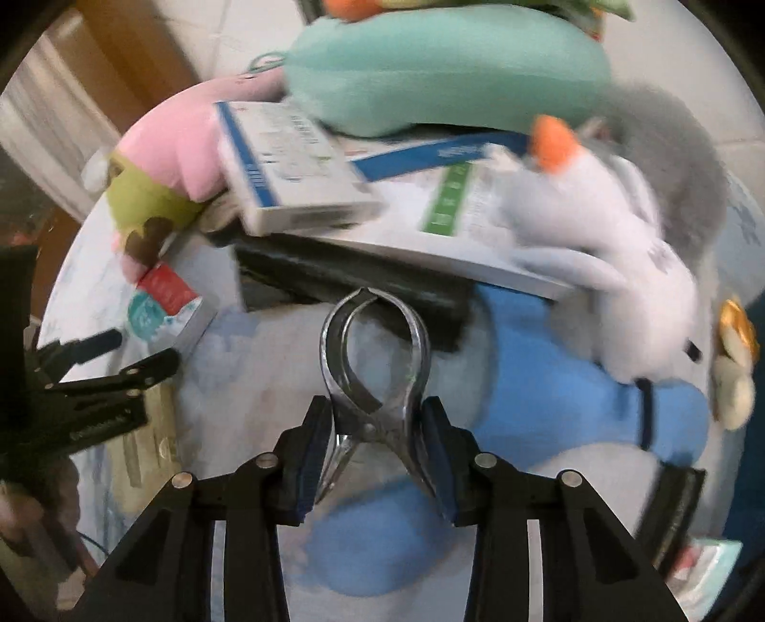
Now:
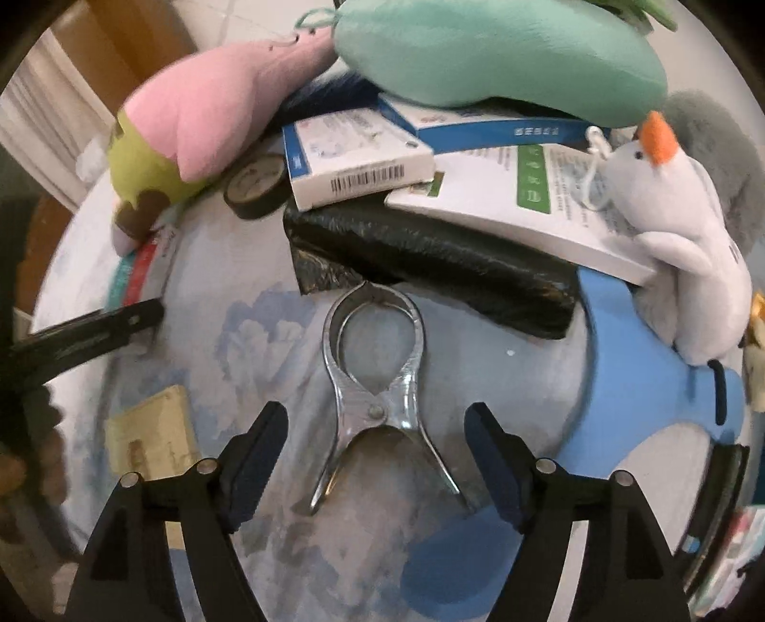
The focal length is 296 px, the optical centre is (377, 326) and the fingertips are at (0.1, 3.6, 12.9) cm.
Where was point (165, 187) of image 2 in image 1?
[170, 214]
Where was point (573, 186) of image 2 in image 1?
[491, 203]
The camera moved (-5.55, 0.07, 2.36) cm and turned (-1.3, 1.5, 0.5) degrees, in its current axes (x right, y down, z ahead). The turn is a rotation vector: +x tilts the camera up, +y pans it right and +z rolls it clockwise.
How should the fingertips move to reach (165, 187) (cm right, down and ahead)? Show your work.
Same point in image 1: (170, 214)
Lens distortion: too large to triangulate
Depth by eye ≈ 15.4 cm
Right of the camera ≈ -15.3 cm
Down from the camera ≈ -10.0 cm
From the fingertips = (right, down, depth) - fingertips = (-15.3, -10.0, 15.4) - (0.1, 3.6, 12.9) = (-15.4, -13.6, 2.5) cm
Between the fingers? no
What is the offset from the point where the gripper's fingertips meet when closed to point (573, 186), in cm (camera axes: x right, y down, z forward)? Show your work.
Same point in image 1: (491, 203)
Lens distortion: too large to triangulate
Depth by eye ≈ 12.6 cm
Right of the camera ≈ 11.2 cm
Down from the camera ≈ -8.0 cm
From the fingertips = (right, down, depth) - fingertips = (11.2, -8.0, 12.6) - (0.1, 3.6, 12.9) = (11.1, -11.6, -0.3) cm
Between the fingers? no
